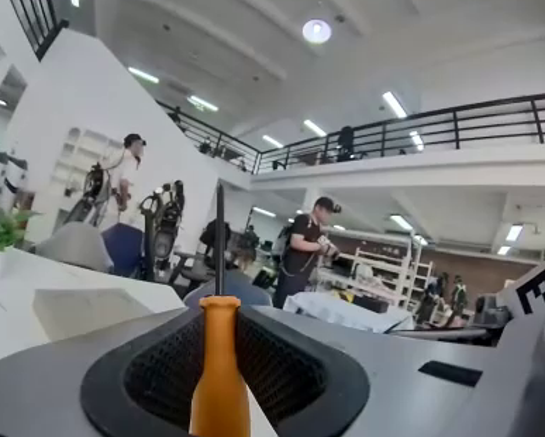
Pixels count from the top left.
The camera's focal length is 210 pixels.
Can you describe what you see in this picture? I see a large, white-walled workspace with an upper balcony, people standing among tables and equipment, and an orange-handled tool with a dark shaft close to the camera.
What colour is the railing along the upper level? The railing is black.
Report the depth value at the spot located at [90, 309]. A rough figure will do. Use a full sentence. From the lens, the spot located at [90, 309] is about 1 foot away.
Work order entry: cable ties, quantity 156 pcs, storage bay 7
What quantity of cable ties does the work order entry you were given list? 156 pcs
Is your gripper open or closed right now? I can't tell for certain from this view whether it is open or closed.
